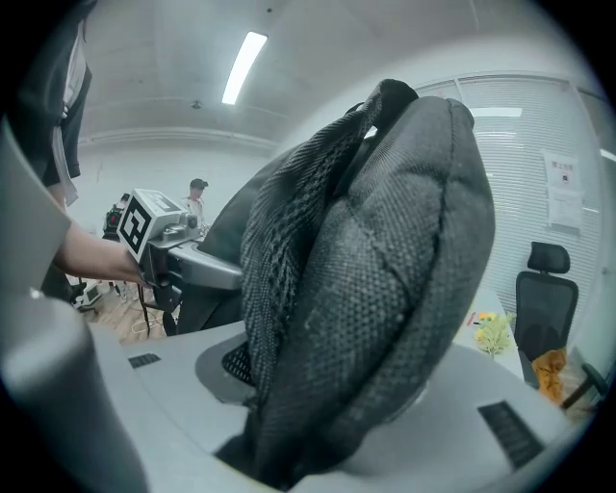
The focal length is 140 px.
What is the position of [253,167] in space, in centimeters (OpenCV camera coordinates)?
(-122.3, -174.7, 287.5)

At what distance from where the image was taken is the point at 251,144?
2.691 meters

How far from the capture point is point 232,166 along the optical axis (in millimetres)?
2706

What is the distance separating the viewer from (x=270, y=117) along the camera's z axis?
260.1 centimetres

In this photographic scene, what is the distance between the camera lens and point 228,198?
9.021 feet

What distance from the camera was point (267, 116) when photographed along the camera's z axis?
2574 mm

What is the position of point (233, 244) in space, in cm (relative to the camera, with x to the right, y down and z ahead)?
(-8.8, -0.2, 15.9)

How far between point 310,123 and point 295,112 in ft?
2.366

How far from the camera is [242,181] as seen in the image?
111.03 inches

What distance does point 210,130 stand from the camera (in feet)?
7.465

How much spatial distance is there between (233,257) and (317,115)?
245.9cm

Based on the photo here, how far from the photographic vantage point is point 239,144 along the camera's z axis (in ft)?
8.847

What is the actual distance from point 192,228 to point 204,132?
3766mm

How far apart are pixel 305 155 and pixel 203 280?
15.5 cm

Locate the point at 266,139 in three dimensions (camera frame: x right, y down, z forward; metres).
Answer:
(-0.923, -2.307, 2.659)

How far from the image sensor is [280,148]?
2.593 meters
